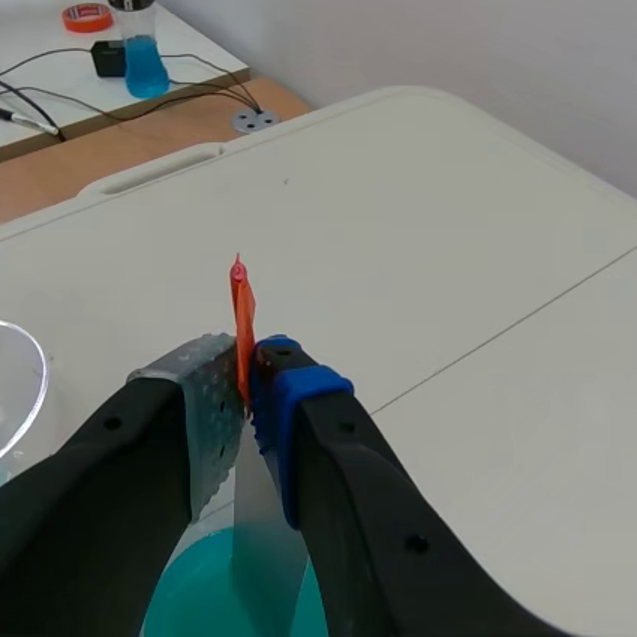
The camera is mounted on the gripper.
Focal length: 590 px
> In 'the handle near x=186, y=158 is ___ the camera than the blue solution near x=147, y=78', which phrase, closer to or farther from, would make the sentence right?
1: farther from 2: closer to
2
> If we cropped this photo down to only its right half, would the handle still be in it?
1: no 2: yes
1
> Dragging both straight at the camera, does the handle reach it after the blue solution?
1: yes 2: no
2
> For the blue solution to be kept by the crop, which half of the frame should be trimmed off, right or left?
1: right 2: left
1
> Suppose the handle gets flicked horizontally so it crosses the whole picture before leaving. Does it go left or right?
1: left 2: right
2
